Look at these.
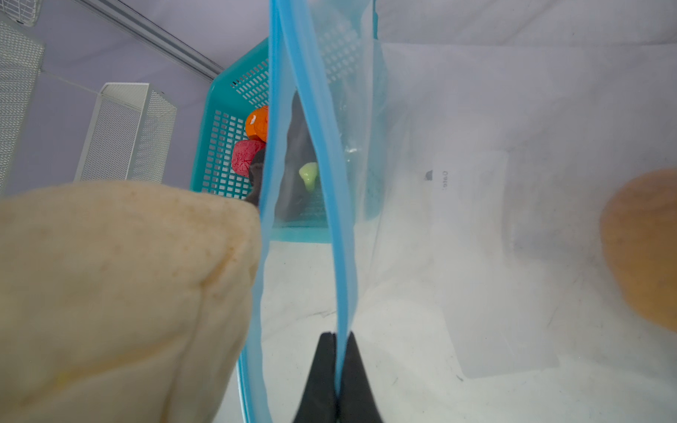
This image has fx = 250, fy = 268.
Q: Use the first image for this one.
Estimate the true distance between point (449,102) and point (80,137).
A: ~24.3 inches
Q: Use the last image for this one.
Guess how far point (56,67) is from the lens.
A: ~16.6 inches
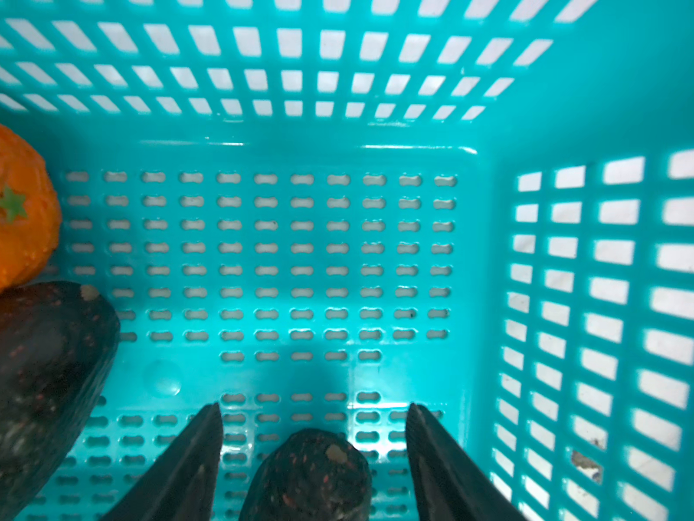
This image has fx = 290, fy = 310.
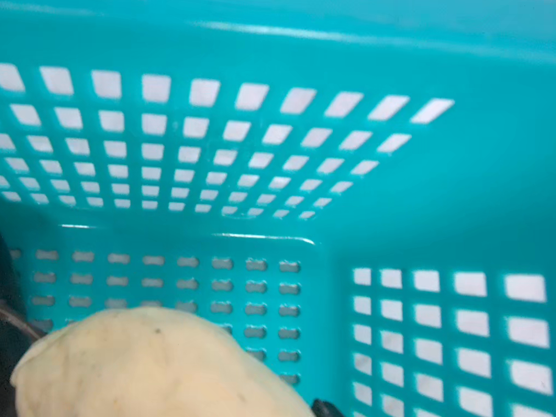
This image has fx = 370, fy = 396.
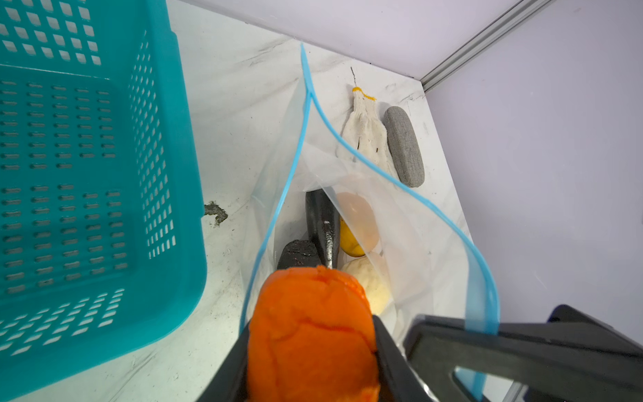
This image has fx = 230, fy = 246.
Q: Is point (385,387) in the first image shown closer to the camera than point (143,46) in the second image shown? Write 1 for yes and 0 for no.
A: 0
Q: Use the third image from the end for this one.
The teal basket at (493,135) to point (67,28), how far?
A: ~5.3 inches
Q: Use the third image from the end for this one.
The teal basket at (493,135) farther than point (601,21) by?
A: ~1.7 inches
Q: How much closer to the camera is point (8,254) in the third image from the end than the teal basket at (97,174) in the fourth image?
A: 4.9 inches
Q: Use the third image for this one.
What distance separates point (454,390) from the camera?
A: ~5.1 inches
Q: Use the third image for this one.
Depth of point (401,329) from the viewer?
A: ~5.8 inches
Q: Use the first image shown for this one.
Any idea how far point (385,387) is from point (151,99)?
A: ~20.2 inches
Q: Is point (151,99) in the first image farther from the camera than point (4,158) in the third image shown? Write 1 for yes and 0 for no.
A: 1
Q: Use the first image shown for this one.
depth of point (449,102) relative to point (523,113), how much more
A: ~1.7 inches
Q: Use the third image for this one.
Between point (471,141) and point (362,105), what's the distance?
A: ~1.2 inches
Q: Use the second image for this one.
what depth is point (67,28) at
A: ~2.5 inches
